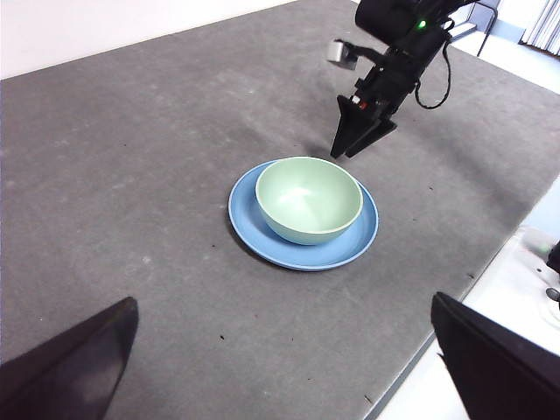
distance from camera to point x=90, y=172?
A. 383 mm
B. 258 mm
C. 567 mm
C
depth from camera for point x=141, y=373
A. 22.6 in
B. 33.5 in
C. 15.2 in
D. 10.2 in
C
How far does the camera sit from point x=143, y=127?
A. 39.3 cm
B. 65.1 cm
B
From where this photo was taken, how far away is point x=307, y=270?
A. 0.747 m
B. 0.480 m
B
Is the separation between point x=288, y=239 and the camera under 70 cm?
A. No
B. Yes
B
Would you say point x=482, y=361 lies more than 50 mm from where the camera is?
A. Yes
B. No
A
